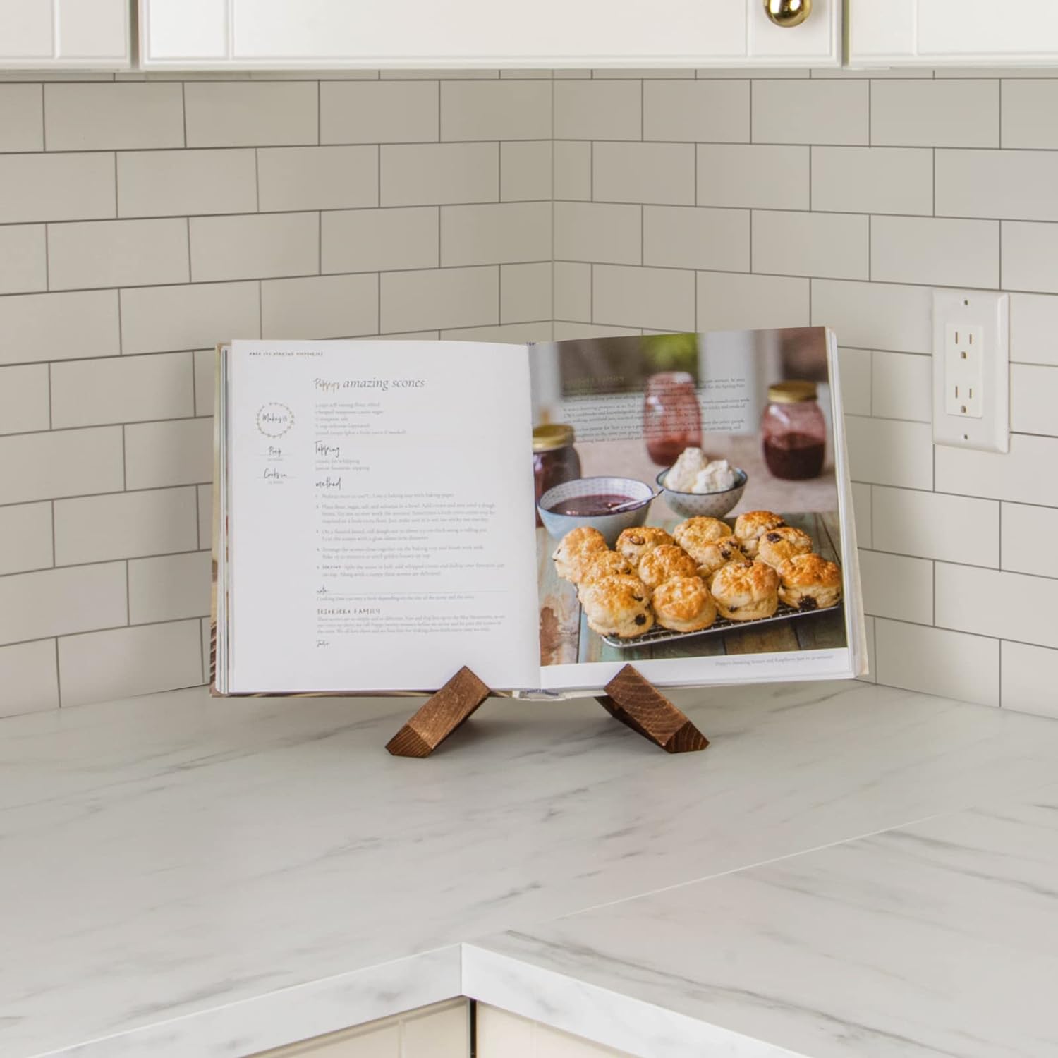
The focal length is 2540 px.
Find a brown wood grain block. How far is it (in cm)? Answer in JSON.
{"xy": [649, 713], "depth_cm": 173.5}
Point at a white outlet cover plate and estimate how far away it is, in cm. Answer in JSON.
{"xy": [992, 370], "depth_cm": 180.7}
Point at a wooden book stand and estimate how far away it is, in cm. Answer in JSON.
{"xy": [615, 702], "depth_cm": 176.8}
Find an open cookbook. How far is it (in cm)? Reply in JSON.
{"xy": [530, 512], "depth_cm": 176.6}
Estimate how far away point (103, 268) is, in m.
1.868
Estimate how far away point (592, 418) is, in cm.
177.6
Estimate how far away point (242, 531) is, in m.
1.757
